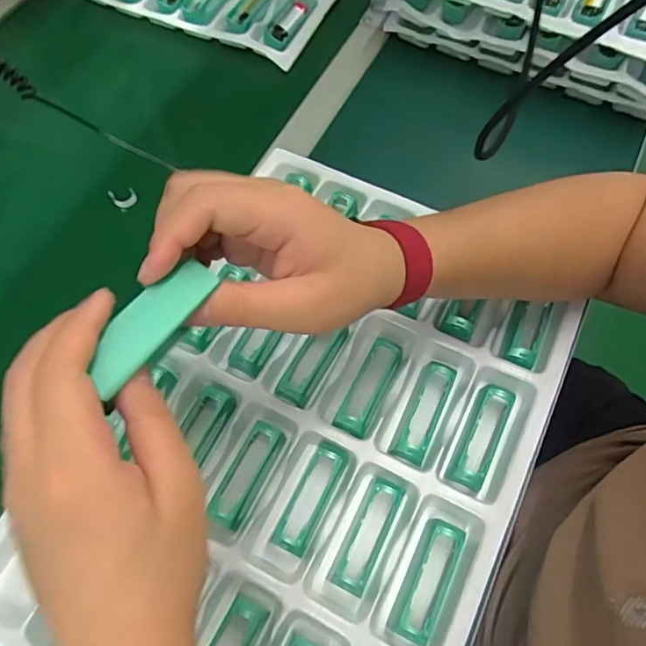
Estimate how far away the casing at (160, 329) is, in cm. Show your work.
Opposite edges: (91, 379), (211, 270)
Actual span ≈ 7.2 cm
Apparent span = √((211 − 91)² + (379 − 270)²) = 162 px
Focal length ≈ 510 px
Distance from the camera = focal length × actual span / apparent span = 510 × 7.2 / 162 = 22.7 cm
